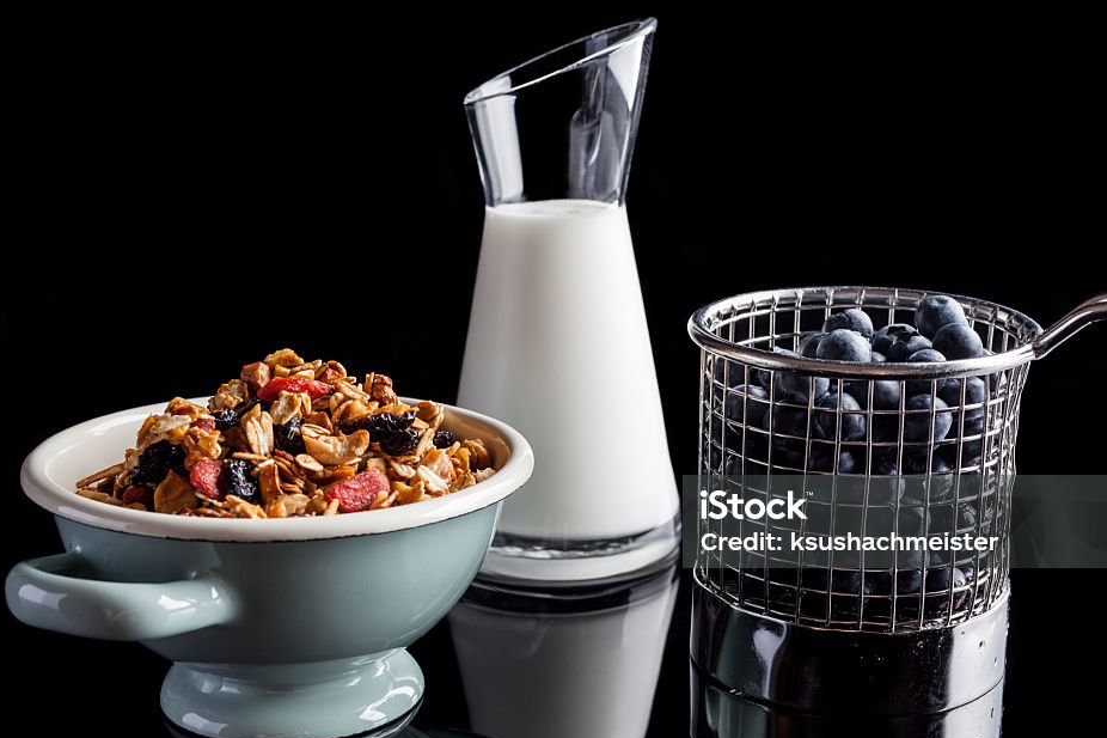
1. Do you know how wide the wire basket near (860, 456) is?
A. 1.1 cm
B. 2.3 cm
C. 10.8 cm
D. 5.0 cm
C.
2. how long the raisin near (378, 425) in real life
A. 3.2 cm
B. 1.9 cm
B.
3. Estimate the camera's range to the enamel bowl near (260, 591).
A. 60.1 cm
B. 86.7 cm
A.
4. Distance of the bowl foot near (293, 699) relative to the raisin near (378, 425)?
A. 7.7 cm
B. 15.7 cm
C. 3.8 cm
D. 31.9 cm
A.
